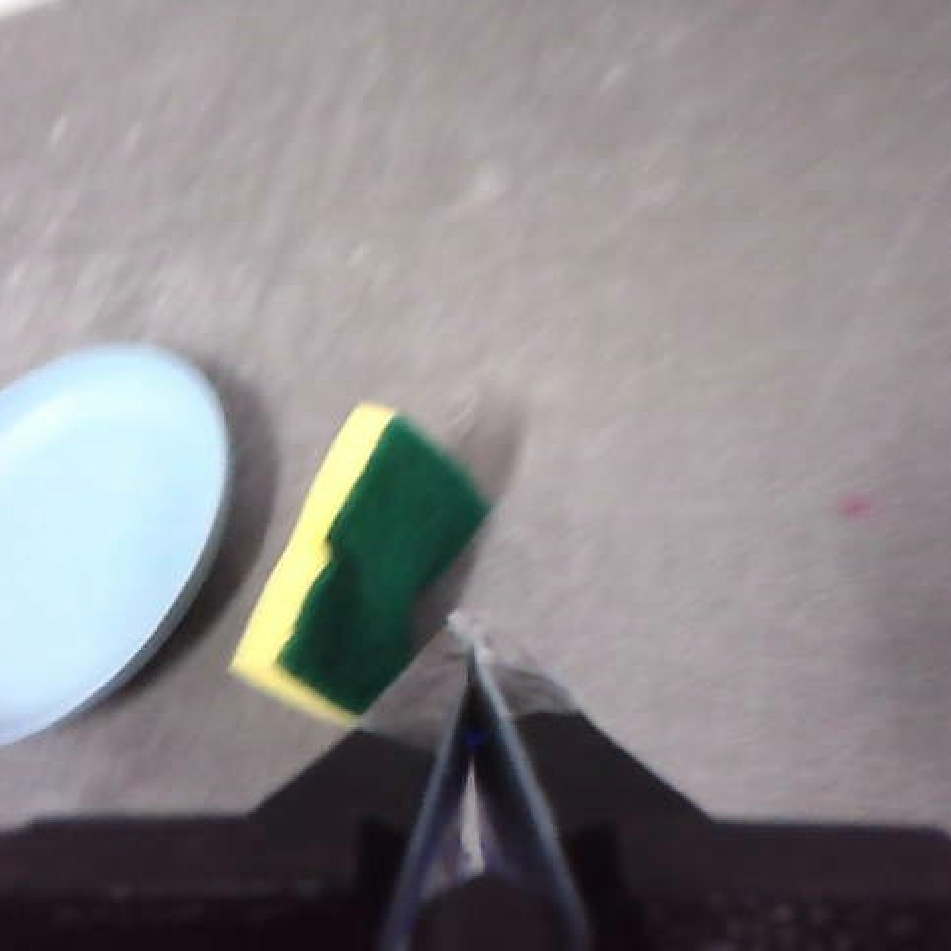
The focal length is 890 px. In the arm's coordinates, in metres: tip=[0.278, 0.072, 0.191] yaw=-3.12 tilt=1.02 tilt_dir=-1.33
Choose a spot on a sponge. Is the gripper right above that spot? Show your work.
Sponge: at (363, 565)
Where the gripper would land: (659, 878)
Error right in the image ~ -0.083 m
Error up in the image ~ 0.095 m
Image right, in the arm's axes = (cos(yaw), sin(yaw)) = (cos(-3.12), sin(-3.12)) = (-1.000, -0.022)
Image up, in the arm's axes = (-sin(yaw), cos(yaw)) = (0.022, -1.000)
Move = error right * image right + error up * image up = -0.083 * (-1.000, -0.022) + 0.095 * (0.022, -1.000) = (0.085, -0.093) m
Target = tip + move = (0.278, 0.072) + (0.085, -0.093) = (0.363, -0.021) m
Distance to move = sqrt(0.085**2 + (-0.093)**2) = 0.126 m
Lined up (within 0.02 m)? 0.126 >= 0.02, so no
